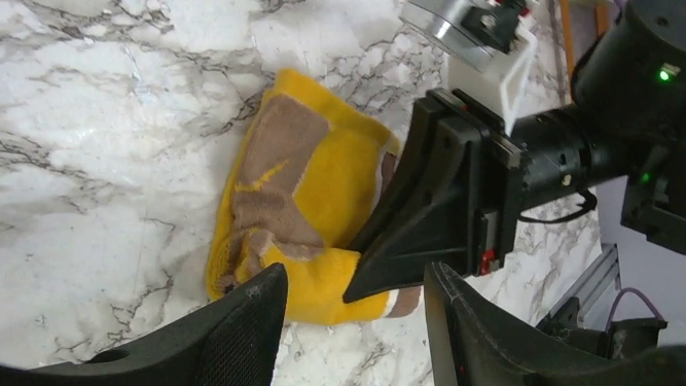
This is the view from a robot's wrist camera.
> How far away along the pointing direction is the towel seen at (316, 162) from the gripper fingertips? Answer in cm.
12.7
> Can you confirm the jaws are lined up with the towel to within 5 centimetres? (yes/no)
no
